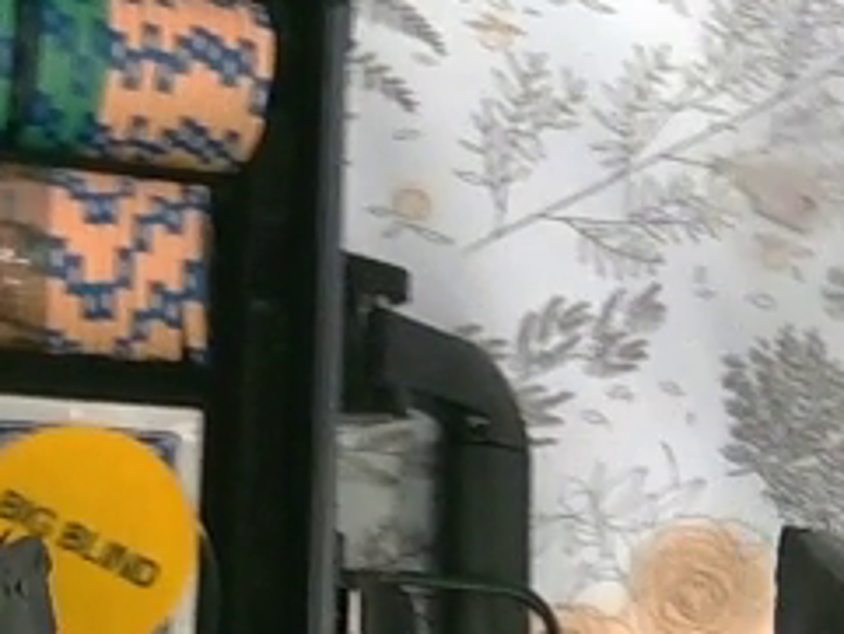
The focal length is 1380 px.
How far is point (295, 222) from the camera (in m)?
0.302
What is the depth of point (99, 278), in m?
0.282
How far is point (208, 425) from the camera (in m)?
0.302
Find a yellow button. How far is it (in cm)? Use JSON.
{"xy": [92, 495], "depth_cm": 27.8}
